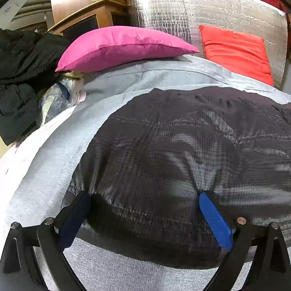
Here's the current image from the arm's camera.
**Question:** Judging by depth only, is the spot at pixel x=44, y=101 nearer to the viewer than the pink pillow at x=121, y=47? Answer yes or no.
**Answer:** no

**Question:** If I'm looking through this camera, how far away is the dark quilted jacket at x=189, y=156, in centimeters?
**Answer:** Its depth is about 12.7 cm.

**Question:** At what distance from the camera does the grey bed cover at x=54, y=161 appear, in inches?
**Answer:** The depth is 8.7 in.

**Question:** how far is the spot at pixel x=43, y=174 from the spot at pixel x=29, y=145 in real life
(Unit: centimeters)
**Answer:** ~18.5 cm

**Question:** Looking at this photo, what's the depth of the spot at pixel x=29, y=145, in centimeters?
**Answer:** About 29.4 cm.

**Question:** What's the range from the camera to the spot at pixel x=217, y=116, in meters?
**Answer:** I'd say 0.159 m.

